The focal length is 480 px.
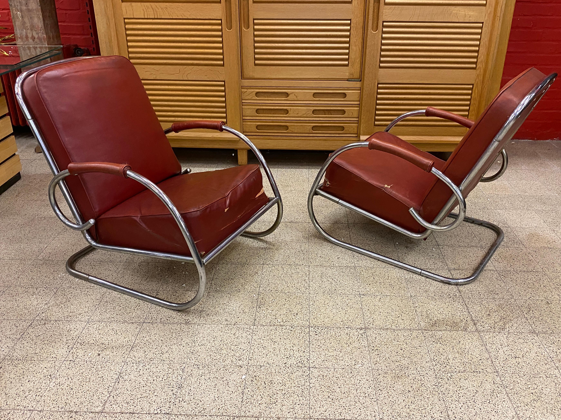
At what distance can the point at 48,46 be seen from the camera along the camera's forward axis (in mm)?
2832

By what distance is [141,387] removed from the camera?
58.6 inches

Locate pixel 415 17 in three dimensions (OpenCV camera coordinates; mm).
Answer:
(770, -1103, 2689)

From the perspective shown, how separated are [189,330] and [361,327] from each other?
61cm

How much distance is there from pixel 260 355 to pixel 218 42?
6.34 ft

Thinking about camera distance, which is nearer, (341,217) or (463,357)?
(463,357)

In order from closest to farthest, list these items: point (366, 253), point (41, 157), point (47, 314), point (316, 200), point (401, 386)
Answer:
1. point (401, 386)
2. point (47, 314)
3. point (366, 253)
4. point (316, 200)
5. point (41, 157)

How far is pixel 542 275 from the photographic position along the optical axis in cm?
200

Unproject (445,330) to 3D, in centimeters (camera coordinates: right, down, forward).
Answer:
(59, 43, 171)

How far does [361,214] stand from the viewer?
226cm

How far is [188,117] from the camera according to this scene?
9.94 feet

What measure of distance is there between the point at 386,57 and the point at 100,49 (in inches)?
67.3

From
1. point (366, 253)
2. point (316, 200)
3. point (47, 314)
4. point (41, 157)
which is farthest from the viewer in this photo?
point (41, 157)

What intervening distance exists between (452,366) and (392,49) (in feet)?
6.22

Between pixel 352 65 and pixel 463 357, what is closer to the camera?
pixel 463 357

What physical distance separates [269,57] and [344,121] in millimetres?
601

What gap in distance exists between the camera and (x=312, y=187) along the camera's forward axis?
219cm

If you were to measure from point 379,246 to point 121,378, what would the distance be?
4.05 feet

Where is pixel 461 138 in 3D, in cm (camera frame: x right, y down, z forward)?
(114, -46, 300)

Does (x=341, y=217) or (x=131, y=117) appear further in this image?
(x=341, y=217)

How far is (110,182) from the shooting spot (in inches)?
72.6

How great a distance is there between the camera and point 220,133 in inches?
118

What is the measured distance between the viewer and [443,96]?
2.88 meters
